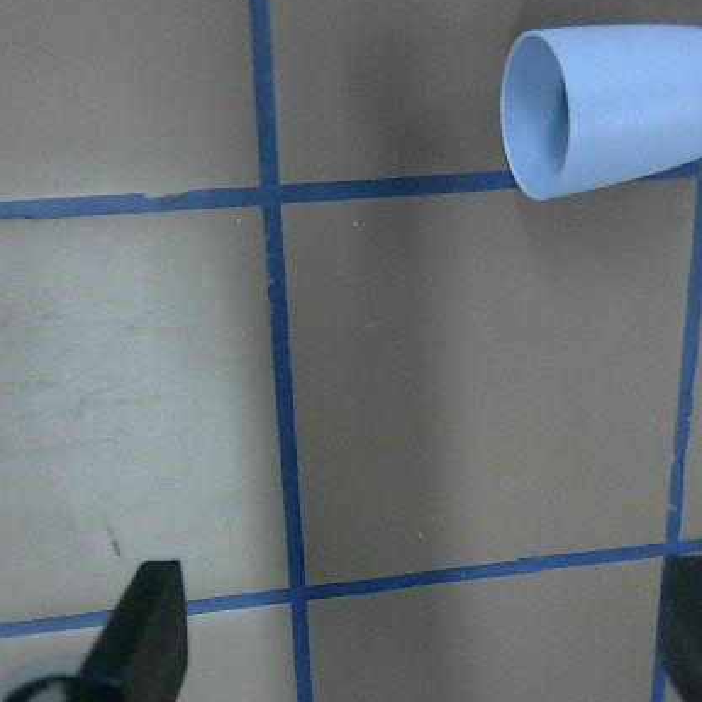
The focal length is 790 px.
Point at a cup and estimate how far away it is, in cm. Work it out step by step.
Location: (606, 102)
Endpoints: (626, 25), (636, 177)
Span in pixels = √((636 − 626)² + (177 − 25)²) = 152 px
True span ≈ 6.8 cm
Distance = focal length × true span / span in pixels = 790 × 6.8 / 152 = 35.3 cm
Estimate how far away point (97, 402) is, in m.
0.432
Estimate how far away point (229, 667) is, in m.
0.492
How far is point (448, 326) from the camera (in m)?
0.447
